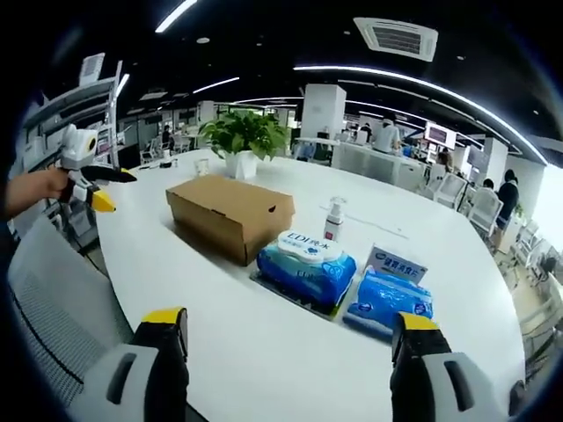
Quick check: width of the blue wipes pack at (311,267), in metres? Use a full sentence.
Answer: The width of the blue wipes pack at (311,267) is 0.094 m.
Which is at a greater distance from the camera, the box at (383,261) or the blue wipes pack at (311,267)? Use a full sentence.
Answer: Between the box at (383,261) and the blue wipes pack at (311,267), the object deeper in the scene is the box.
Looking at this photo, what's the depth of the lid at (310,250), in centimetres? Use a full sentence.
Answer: In this image, the depth of the lid at (310,250) is roughly 27.5 cm.
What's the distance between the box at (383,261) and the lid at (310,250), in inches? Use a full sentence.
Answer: The distance separating the box at (383,261) and the lid at (310,250) is roughly 5.7 in.
